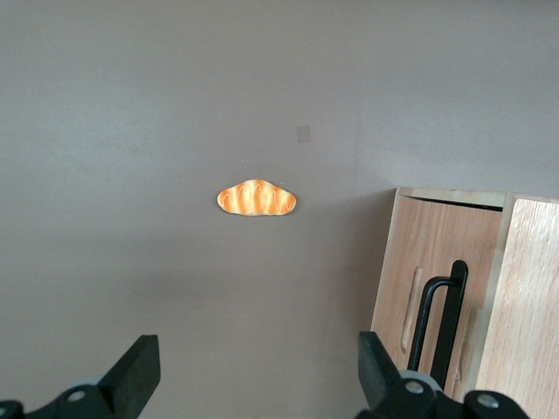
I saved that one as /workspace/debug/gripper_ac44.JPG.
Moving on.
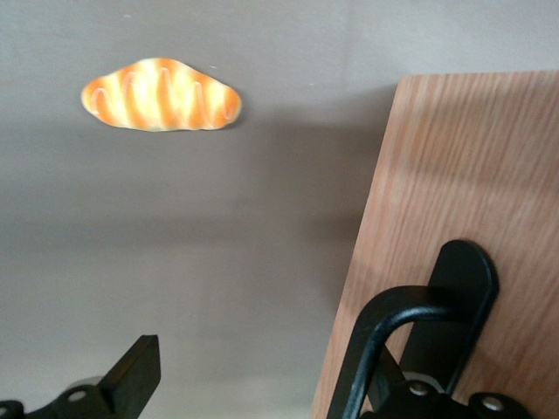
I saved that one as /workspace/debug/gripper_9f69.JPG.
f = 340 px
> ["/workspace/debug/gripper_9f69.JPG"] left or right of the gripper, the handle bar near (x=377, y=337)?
right
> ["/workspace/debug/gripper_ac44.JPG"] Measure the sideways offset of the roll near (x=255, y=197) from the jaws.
left 1.2 inches
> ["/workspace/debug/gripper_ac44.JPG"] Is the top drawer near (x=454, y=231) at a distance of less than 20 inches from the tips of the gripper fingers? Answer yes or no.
yes
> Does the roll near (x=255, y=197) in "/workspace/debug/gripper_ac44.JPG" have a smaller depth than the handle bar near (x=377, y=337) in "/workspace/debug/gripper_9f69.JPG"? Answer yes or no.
no
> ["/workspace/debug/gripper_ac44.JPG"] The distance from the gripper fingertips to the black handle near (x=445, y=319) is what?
about 11.0 inches
